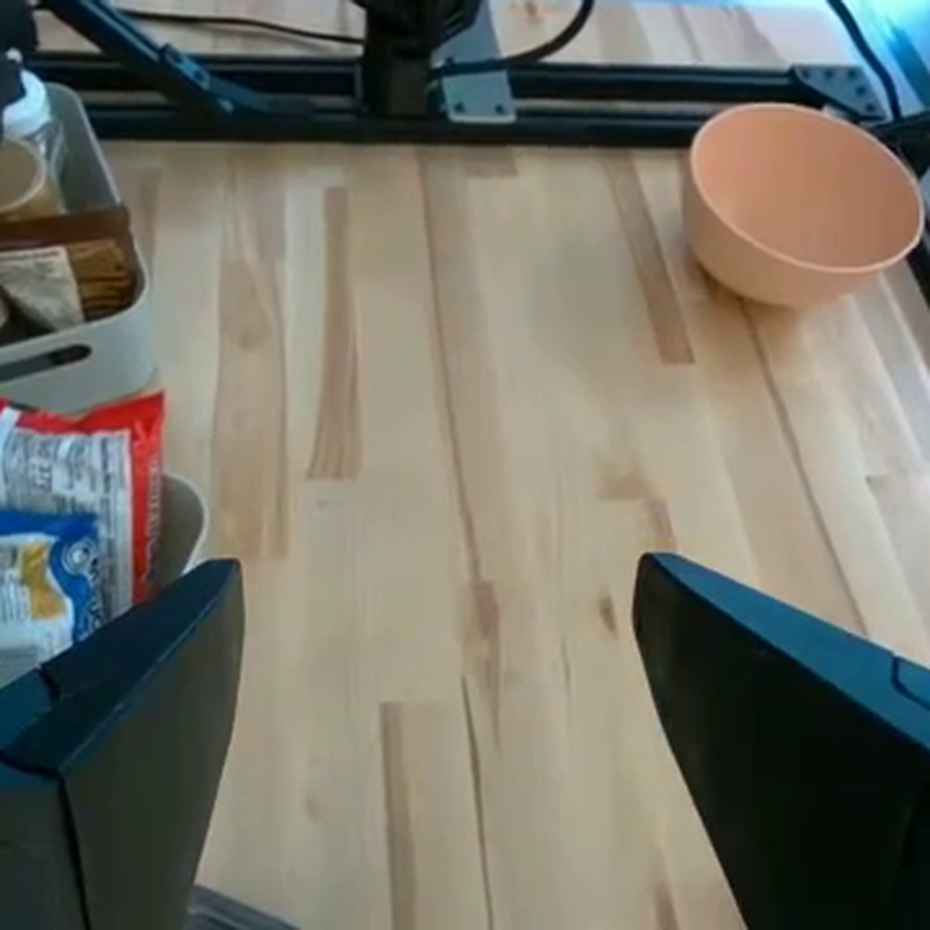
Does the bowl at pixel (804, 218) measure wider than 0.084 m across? Yep
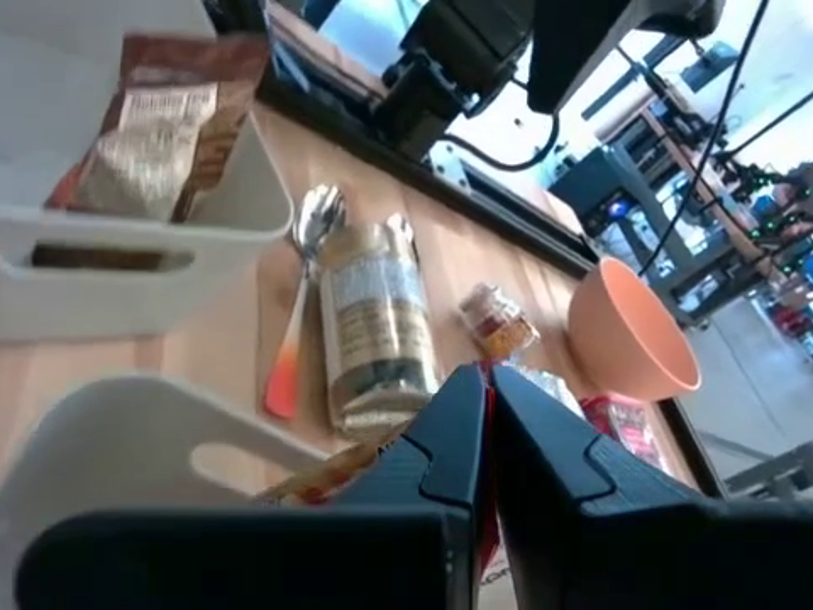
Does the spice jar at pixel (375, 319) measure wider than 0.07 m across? Nope
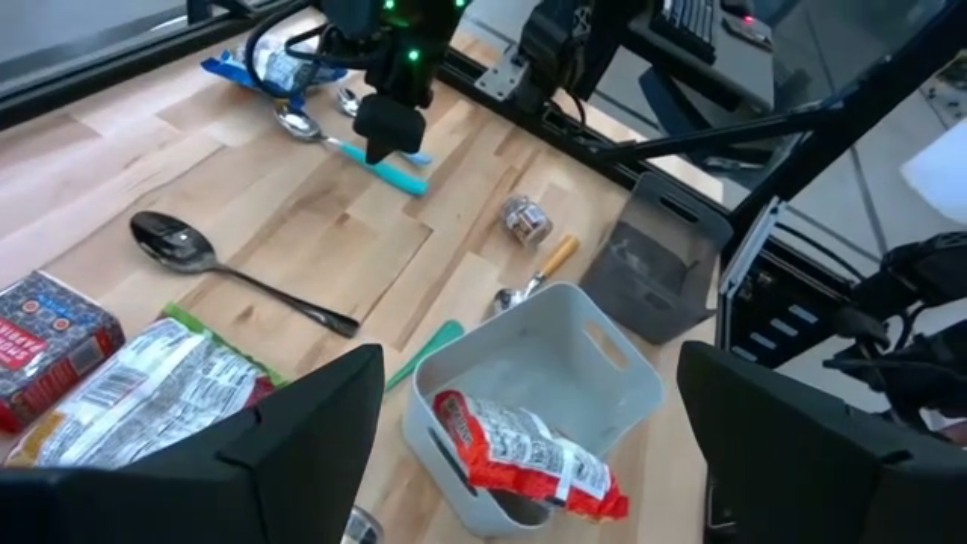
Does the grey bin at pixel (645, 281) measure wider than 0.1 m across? Yep
